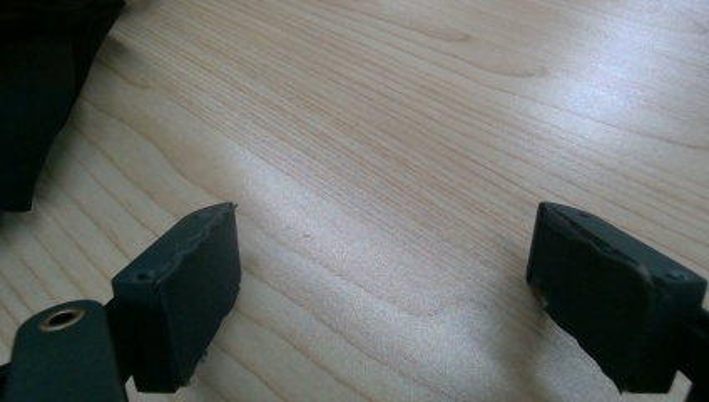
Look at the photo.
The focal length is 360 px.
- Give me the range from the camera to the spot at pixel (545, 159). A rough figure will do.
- around 121 millimetres
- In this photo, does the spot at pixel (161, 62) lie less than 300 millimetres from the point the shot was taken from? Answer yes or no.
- yes
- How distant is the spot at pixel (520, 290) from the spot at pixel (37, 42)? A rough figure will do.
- around 161 millimetres
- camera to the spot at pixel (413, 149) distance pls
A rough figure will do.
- around 123 millimetres
